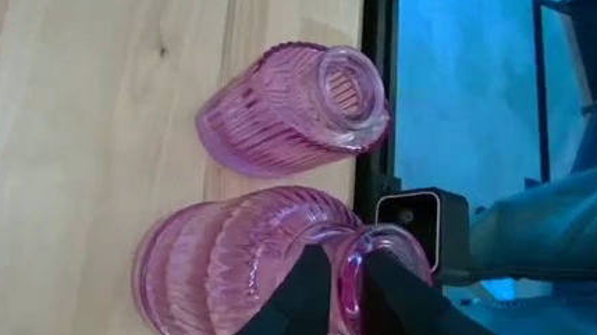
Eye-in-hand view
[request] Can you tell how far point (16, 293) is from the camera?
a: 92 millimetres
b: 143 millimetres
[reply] b
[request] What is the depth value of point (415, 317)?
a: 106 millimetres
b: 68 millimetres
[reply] b
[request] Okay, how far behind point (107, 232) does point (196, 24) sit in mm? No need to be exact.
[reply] 24 millimetres
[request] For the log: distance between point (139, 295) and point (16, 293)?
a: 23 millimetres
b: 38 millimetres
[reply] b
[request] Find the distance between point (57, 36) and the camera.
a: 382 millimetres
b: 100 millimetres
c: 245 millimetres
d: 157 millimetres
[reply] d
